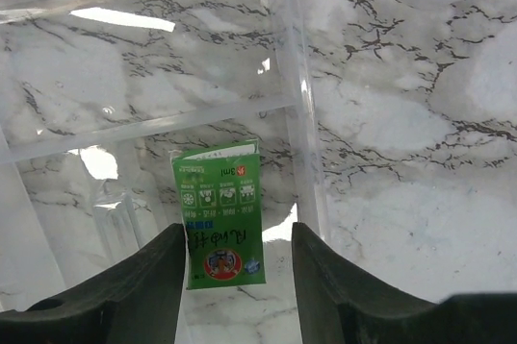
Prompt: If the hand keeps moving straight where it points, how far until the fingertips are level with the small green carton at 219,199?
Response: Roughly 0.6 centimetres ahead of the tips.

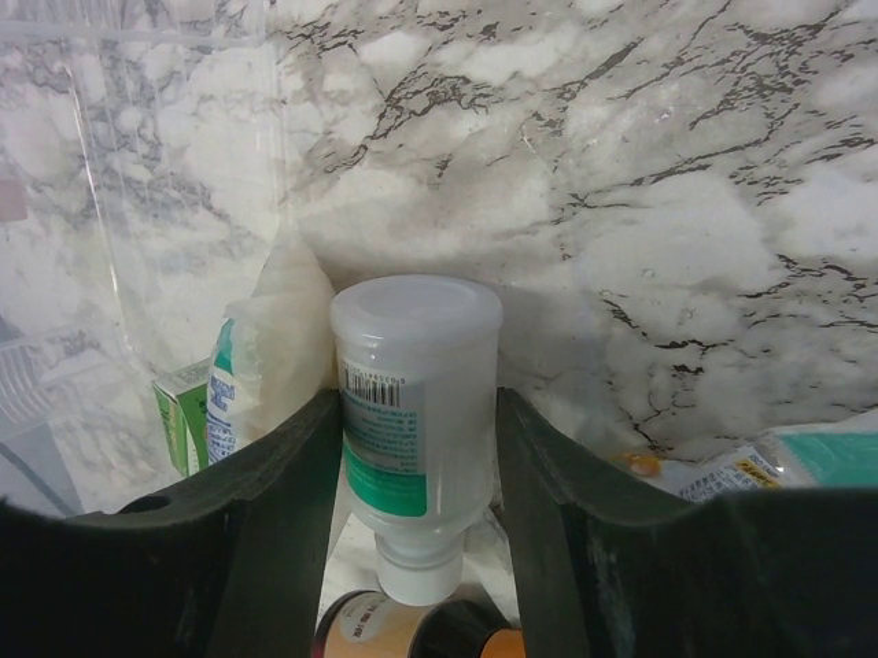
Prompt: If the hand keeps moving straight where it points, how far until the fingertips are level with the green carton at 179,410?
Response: Roughly 0.9 centimetres ahead of the tips.

